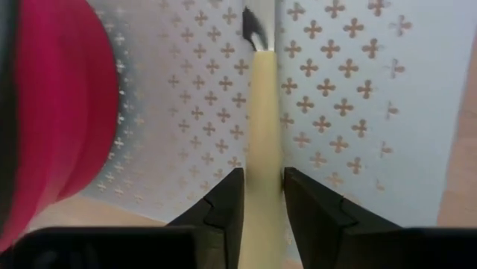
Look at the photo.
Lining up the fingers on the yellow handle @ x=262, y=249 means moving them 0 mm left and 30 mm down.
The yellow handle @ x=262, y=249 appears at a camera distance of 107 mm.
